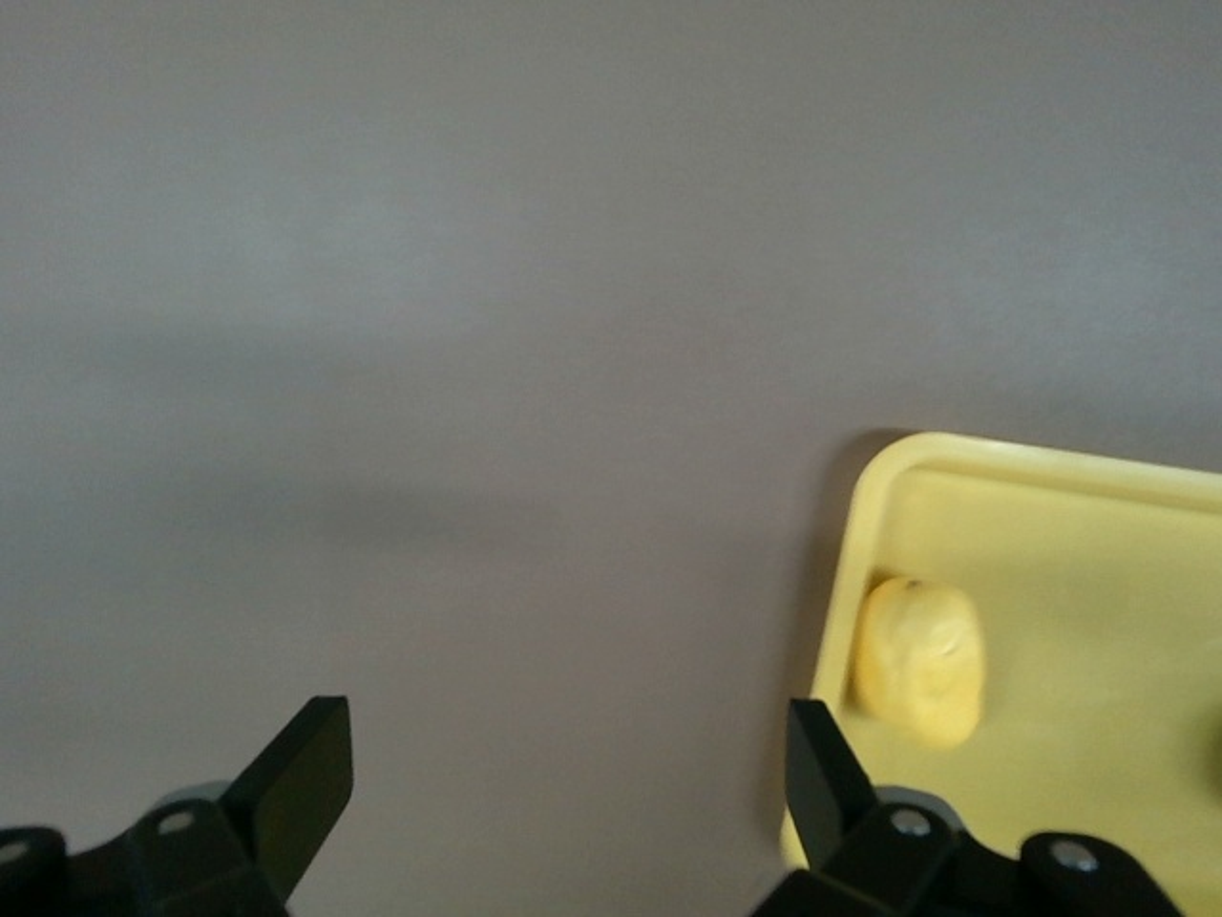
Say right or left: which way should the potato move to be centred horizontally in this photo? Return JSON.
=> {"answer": "left"}
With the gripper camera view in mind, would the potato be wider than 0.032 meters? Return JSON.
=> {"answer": true}
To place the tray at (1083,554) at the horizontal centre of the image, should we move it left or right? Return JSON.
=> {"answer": "left"}
